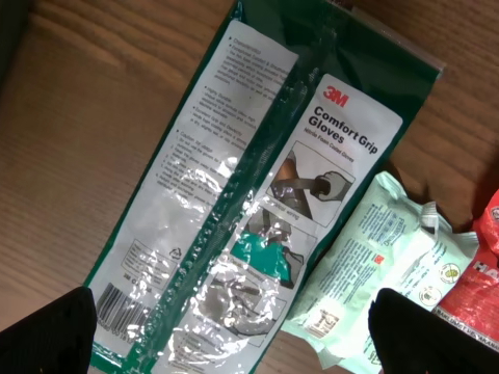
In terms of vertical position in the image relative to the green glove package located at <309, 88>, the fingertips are further down.
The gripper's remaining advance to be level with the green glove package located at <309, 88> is 15 centimeters.
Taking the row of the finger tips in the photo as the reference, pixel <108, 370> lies below it.
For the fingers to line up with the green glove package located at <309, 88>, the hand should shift 5 centimeters right.
